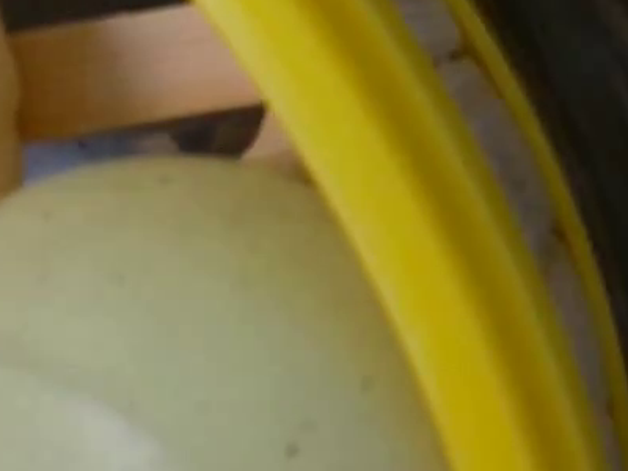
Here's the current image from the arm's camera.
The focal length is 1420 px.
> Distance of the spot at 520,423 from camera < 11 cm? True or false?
True
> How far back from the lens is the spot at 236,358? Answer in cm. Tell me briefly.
Around 10 cm.
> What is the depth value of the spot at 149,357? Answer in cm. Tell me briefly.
Maybe 10 cm.
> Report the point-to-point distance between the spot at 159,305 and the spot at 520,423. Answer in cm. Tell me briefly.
Close to 3 cm.
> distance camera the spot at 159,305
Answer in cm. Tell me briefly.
It's 10 cm away.
